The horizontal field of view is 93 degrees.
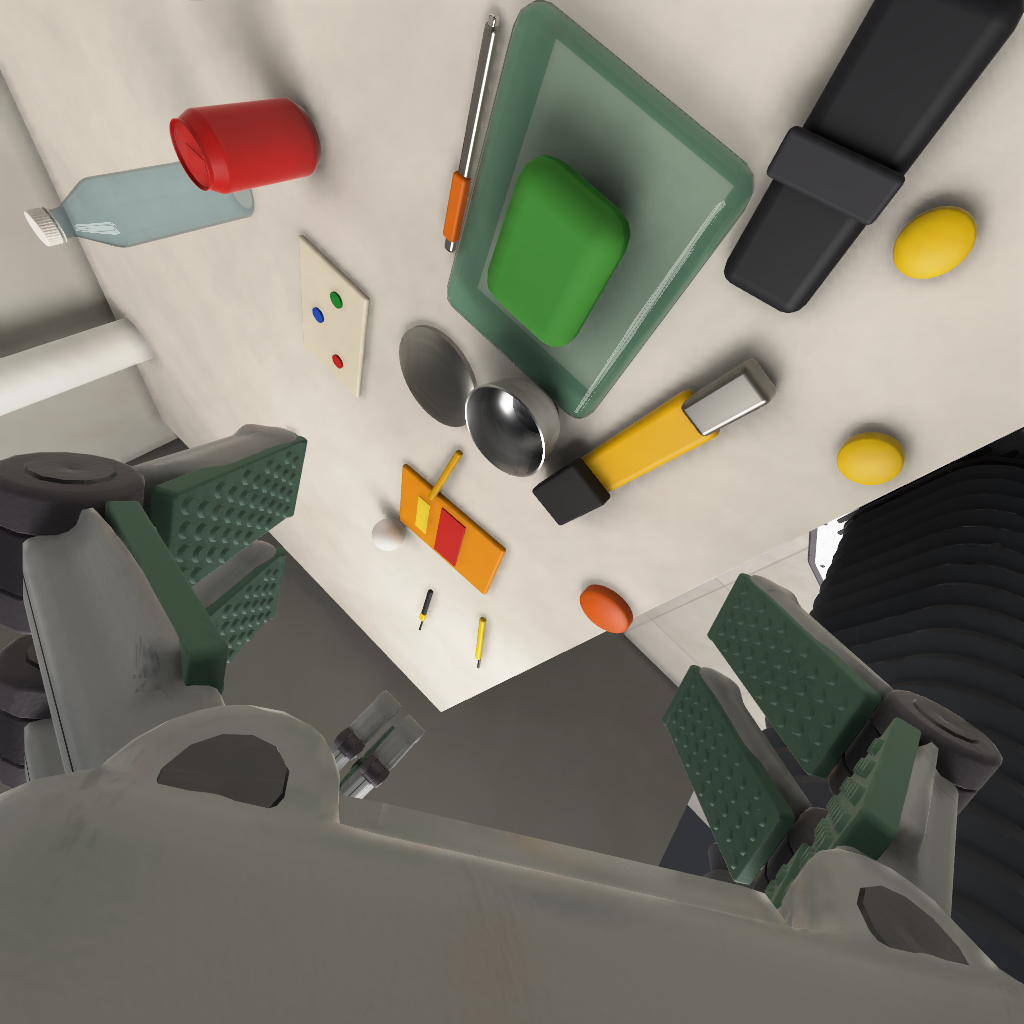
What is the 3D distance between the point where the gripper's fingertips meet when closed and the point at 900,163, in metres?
0.280

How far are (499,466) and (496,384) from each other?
0.095 meters

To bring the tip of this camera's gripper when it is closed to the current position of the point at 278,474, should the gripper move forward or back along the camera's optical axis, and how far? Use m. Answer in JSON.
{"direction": "back", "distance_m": 0.026}

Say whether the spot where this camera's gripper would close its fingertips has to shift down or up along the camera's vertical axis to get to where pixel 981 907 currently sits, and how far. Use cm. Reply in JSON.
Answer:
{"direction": "down", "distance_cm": 27.2}

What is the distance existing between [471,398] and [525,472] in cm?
9.0

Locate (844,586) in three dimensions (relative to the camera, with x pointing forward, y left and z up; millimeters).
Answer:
(745, -514, -115)

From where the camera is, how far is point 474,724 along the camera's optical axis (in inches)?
68.36

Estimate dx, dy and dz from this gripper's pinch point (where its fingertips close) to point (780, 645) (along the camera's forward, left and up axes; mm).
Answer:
(-23, -60, -8)

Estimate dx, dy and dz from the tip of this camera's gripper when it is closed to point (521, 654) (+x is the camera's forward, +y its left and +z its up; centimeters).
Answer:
(76.5, -2.0, -24.3)

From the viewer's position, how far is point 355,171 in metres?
0.468

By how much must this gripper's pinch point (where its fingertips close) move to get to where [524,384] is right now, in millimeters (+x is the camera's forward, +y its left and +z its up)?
(318, -14, 139)

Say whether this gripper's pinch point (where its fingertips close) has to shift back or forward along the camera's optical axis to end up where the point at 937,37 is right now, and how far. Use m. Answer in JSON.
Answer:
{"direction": "forward", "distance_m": 0.071}

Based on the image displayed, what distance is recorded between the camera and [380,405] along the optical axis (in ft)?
2.282

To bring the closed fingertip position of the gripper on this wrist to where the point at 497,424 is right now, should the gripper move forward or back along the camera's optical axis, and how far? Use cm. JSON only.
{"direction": "forward", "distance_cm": 38.8}

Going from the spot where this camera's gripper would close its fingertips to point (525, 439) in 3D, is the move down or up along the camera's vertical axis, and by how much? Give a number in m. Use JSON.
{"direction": "up", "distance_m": 0.099}

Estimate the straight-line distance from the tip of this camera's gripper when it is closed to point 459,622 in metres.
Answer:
0.905

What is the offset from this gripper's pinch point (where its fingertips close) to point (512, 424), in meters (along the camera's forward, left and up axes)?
(0.390, -0.003, 0.115)

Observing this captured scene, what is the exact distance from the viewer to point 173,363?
4.044 feet

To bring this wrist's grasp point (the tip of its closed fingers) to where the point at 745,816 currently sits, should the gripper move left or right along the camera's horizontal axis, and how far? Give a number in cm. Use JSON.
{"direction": "right", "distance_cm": 5.1}

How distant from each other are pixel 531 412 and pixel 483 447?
0.316ft
